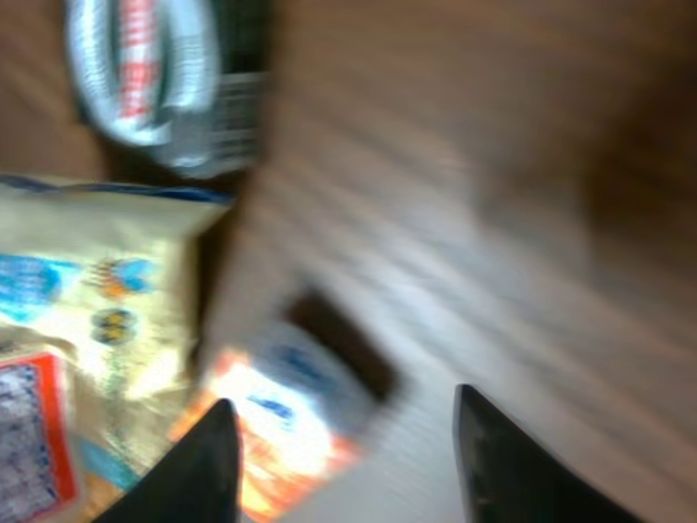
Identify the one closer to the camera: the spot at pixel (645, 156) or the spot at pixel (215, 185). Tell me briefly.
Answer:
the spot at pixel (645, 156)
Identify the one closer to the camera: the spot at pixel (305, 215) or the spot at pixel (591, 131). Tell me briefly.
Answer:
the spot at pixel (591, 131)
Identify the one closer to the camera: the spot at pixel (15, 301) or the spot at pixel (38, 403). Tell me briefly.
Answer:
the spot at pixel (15, 301)
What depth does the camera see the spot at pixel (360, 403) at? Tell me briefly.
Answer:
Somewhere near 16.1 centimetres.
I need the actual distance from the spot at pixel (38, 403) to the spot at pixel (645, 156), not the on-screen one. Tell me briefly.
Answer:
About 21.0 centimetres.
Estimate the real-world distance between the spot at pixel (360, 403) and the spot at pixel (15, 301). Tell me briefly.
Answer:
Best guess: 11.5 centimetres.
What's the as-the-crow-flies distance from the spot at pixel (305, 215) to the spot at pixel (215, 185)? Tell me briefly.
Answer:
Just about 4.0 centimetres.
